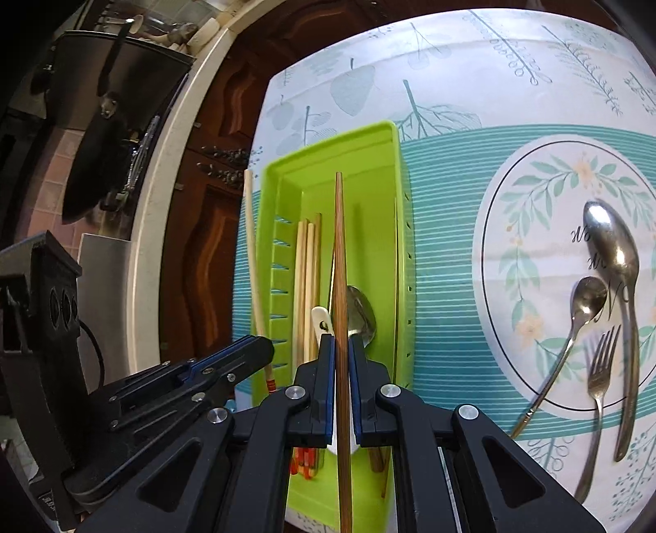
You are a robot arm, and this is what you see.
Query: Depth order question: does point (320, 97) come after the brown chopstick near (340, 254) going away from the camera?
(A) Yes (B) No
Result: A
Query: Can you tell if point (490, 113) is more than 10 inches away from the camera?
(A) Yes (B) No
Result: B
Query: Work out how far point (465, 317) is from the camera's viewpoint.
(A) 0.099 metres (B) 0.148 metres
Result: B
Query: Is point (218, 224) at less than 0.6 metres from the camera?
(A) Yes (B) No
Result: A
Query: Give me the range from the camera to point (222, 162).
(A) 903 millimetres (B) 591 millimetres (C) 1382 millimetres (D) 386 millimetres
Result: D
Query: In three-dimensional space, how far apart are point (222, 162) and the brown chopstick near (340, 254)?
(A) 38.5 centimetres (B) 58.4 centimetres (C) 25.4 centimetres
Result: A
